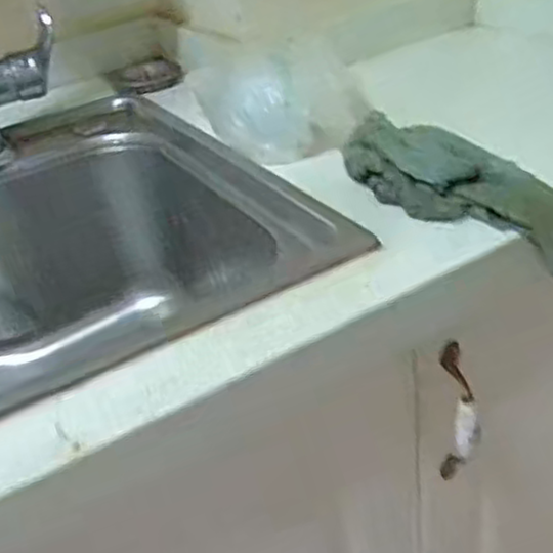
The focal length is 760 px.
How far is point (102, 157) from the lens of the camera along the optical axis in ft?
2.383

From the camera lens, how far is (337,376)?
64.8 cm

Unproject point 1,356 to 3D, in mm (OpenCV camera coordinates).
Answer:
(-287, 84, 807)

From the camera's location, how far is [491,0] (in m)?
0.852

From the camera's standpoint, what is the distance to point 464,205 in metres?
0.517

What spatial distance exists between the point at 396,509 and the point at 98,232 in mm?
394

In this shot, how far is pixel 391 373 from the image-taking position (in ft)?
2.146

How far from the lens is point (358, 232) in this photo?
1.712 feet

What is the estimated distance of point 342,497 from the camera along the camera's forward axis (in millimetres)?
653

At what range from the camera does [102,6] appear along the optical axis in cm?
87.8

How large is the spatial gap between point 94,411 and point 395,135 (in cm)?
28.3

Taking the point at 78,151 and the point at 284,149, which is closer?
the point at 284,149

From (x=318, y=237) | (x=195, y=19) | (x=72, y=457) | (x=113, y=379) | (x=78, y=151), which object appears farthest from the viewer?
(x=195, y=19)

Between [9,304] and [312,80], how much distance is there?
0.394 metres

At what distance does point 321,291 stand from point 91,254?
38.8cm

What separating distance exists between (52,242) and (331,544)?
1.312 ft

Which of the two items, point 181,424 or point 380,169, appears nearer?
point 380,169

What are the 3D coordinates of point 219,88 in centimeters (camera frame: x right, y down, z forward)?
(-4.7, -15.7, 63.3)

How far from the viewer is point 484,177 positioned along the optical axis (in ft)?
1.685

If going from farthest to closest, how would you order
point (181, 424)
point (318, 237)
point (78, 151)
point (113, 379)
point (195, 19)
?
point (195, 19) → point (78, 151) → point (181, 424) → point (318, 237) → point (113, 379)

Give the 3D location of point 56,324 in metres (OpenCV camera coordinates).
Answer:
(-0.232, 0.050, 0.812)

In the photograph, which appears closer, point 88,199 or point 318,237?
point 318,237

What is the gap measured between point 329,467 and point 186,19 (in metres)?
0.521
